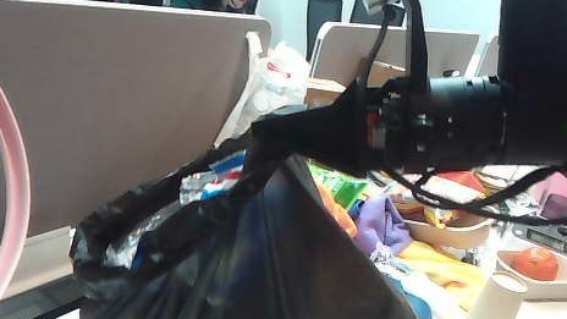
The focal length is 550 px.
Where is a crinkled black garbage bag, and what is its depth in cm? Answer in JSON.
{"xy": [252, 296], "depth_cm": 39.7}
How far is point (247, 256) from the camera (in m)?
0.396
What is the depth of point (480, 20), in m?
4.378
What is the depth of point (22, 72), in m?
0.640
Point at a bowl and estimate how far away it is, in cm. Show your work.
Location: (469, 231)
Opposite edges: (409, 231), (489, 231)
Span in pixels = 489 − 409 = 80 px
Actual span ≈ 14.1 cm
Depth = focal length × actual span ÷ span in pixels = 550 × 14.1 ÷ 80 = 96.9 cm
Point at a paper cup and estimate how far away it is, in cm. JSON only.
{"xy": [491, 317], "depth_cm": 84.6}
